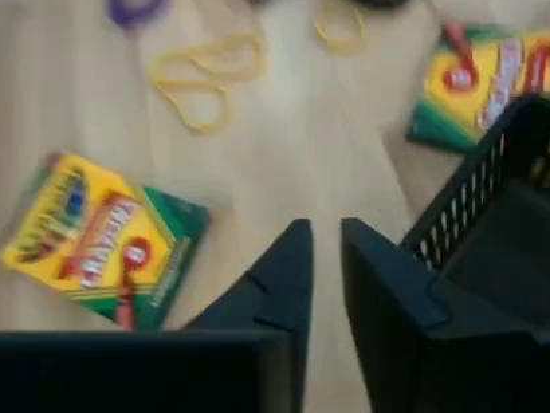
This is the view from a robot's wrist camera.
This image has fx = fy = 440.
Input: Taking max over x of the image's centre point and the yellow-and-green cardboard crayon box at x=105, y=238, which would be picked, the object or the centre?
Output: The centre.
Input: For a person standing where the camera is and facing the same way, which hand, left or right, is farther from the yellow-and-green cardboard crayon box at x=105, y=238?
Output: Right.
